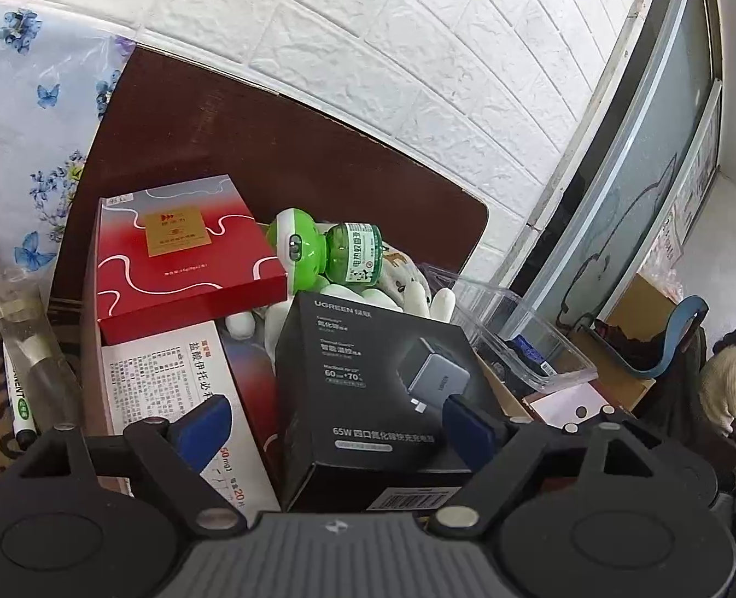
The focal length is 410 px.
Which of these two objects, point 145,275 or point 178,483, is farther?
point 145,275

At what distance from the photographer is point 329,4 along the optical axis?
30.5cm

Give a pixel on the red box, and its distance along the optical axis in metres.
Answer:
(184, 254), 0.212 metres

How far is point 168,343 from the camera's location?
0.186 meters

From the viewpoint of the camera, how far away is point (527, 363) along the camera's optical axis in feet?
1.867

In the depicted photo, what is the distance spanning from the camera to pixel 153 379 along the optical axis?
0.560 feet

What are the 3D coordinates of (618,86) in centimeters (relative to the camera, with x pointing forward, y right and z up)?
(66.0, 54.7, 45.2)

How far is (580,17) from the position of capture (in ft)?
1.603

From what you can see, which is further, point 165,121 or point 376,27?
point 376,27

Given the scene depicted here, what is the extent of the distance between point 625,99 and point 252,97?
841 millimetres

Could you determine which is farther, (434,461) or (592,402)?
(592,402)

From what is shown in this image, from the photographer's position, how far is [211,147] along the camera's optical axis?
0.298 m

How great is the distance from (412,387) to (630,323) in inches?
59.14

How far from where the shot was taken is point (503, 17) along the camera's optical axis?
1.367ft

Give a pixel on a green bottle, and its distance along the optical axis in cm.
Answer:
(350, 259), 27.5 cm

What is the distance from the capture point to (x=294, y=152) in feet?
1.128

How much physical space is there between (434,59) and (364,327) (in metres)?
0.365

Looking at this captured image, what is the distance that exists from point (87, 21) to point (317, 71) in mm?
218

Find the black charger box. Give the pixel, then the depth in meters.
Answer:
(375, 396), 0.163 meters

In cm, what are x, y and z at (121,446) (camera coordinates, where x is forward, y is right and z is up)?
(7.7, -5.7, -3.5)
